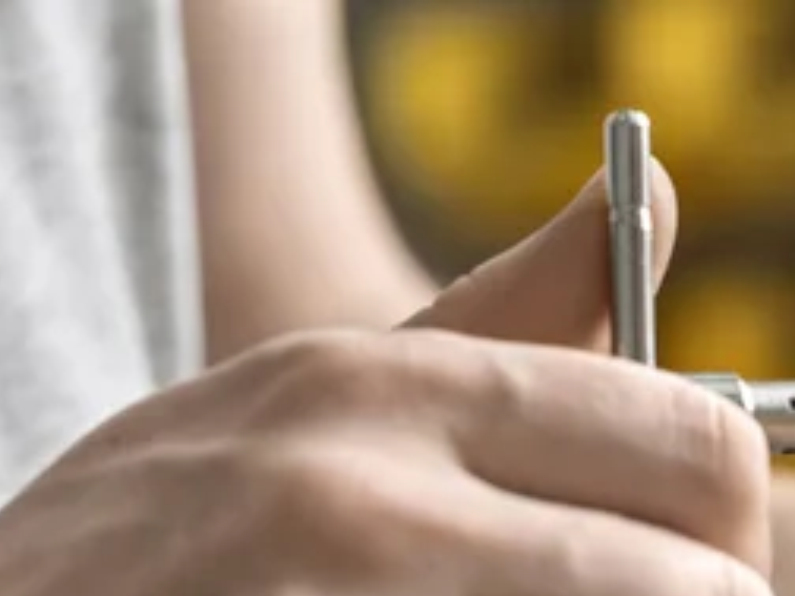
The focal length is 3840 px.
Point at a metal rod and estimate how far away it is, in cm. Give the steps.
Pixel: (632, 234)
Edge pixels: (626, 111), (638, 361)
Size in the image = sqrt((638 - 626)^2 + (361 - 111)^2) = 250 px
Physical size: about 3.4 cm
Depth = focal length * physical size / size in the image = 3840 * 3.4 / 250 = 52.2 cm
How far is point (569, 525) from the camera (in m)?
0.49
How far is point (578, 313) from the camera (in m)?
0.52
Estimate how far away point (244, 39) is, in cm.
78.3
